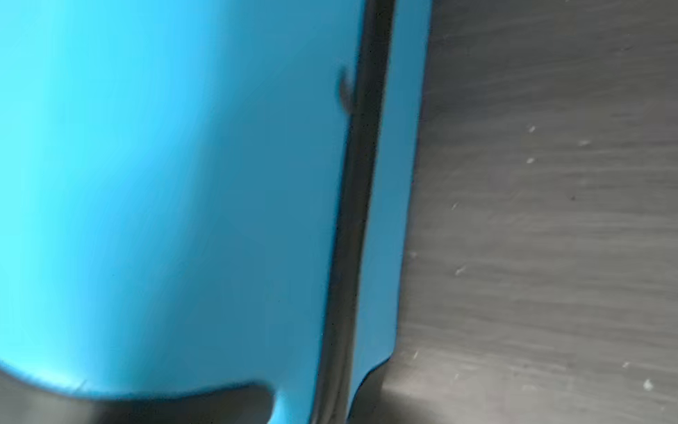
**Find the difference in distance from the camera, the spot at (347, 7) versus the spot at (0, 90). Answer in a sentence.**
My estimate is 4.1 centimetres.

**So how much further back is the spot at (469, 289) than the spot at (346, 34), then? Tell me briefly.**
Close to 9.8 centimetres.

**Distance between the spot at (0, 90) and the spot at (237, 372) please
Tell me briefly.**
9.3 centimetres

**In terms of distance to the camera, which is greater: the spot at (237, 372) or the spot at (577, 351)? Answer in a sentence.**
The spot at (577, 351), it's more distant.

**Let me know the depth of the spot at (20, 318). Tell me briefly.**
About 9.7 centimetres from the camera.

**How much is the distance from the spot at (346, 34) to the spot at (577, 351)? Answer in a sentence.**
That's roughly 16.6 centimetres.

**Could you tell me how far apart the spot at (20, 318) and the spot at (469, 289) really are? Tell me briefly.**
About 20.4 centimetres, straight-line.

